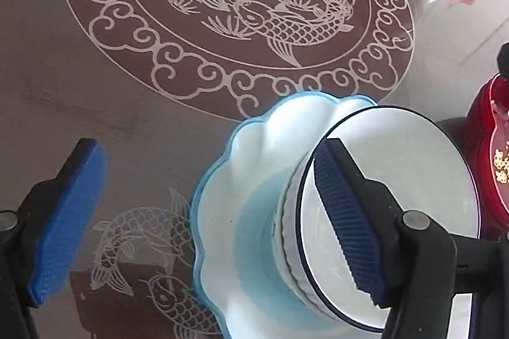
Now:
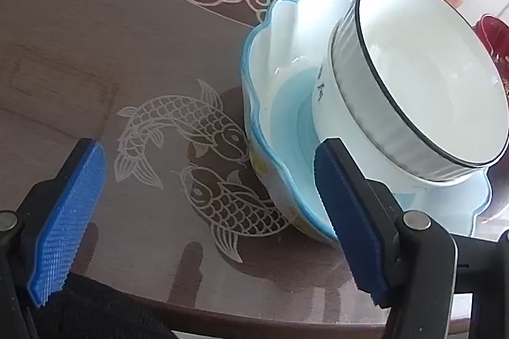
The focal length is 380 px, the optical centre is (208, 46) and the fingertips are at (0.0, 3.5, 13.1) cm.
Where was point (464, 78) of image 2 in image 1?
[437, 200]
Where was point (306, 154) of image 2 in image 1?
[269, 271]
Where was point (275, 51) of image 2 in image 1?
[242, 172]
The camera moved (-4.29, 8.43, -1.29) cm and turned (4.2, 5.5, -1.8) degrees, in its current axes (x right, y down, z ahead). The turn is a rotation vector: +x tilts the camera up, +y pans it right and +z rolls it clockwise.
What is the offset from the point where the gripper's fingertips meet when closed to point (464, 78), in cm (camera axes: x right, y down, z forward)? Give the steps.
Same point in image 1: (437, 200)
Lens distortion: too large to triangulate
Estimated depth ≈ 18.7 cm
Right of the camera ≈ 15.1 cm
Down from the camera ≈ 1.9 cm
From the fingertips = (right, down, depth) - fingertips = (15.1, 1.9, 18.7) - (0.0, 3.5, 13.1) = (15.1, -1.6, 5.6) cm
Would the fingertips close on that exact spot? no
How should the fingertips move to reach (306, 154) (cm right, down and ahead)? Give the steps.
Same point in image 1: (269, 271)
Lens distortion: too large to triangulate
Estimated depth ≈ 18.2 cm
Right of the camera ≈ 4.9 cm
Down from the camera ≈ 5.4 cm
From the fingertips = (right, down, depth) - fingertips = (4.9, 5.4, 18.2) - (0.0, 3.5, 13.1) = (4.9, 1.9, 5.1) cm
Would the fingertips close on that exact spot? no
